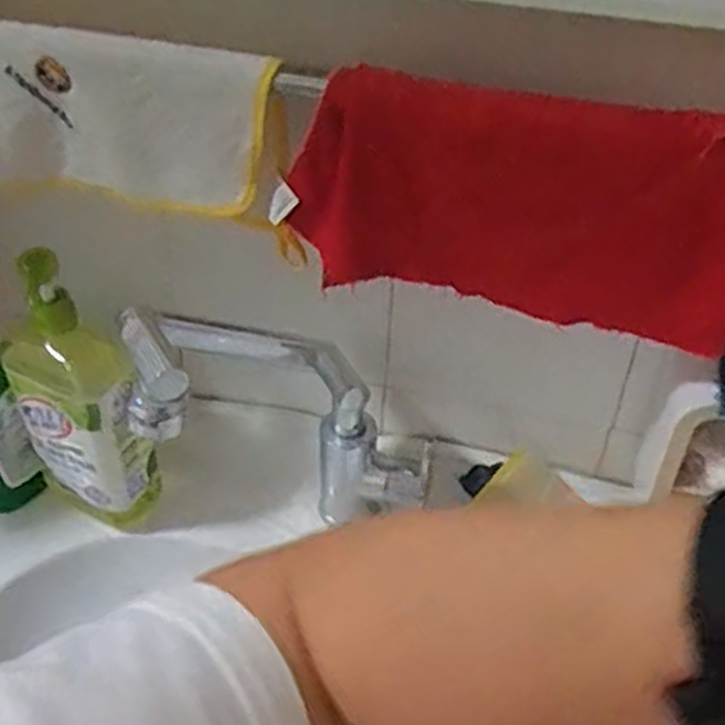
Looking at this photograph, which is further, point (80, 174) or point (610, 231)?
point (80, 174)

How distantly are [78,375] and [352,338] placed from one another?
0.752 ft

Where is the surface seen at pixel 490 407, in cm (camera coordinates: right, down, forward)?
(12.0, 4.2, 82.4)

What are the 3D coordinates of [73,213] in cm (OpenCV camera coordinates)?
(-22.7, -11.7, 67.7)

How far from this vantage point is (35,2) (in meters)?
0.55

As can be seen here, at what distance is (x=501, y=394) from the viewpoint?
2.687 ft

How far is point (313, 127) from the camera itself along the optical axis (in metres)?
0.55

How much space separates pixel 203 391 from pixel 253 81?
0.32m

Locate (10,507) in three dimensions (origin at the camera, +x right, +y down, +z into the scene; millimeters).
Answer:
(-326, 134, 799)

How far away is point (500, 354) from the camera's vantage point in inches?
31.24

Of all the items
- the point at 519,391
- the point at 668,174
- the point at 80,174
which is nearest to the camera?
the point at 668,174

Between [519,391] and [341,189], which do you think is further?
[519,391]

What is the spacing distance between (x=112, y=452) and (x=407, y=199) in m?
0.33

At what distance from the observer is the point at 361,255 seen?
0.61 m

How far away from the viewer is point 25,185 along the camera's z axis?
66.8cm

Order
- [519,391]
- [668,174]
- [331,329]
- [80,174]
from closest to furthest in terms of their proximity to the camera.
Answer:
[668,174]
[80,174]
[331,329]
[519,391]

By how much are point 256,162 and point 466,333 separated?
0.28 m

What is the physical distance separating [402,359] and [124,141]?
0.31 metres

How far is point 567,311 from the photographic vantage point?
585mm

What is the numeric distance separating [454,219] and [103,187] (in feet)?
0.84

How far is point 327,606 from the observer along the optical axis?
0.827 ft

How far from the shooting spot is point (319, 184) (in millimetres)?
580

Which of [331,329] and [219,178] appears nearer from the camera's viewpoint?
[219,178]
